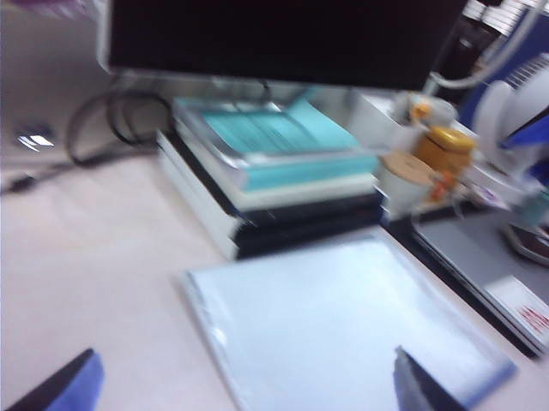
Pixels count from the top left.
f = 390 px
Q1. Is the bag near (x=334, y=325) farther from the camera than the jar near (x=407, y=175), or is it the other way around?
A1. The more distant is the jar.

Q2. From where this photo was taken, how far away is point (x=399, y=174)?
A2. Looks like 24.7 in.

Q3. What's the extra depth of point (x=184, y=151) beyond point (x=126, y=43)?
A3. Point (x=184, y=151) sits 7.5 in further back.

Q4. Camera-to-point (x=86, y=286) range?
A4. Close to 14.4 in.

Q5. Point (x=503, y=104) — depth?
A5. 30.8 in, roughly.

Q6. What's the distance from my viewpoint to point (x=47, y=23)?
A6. About 16.8 in from the camera.

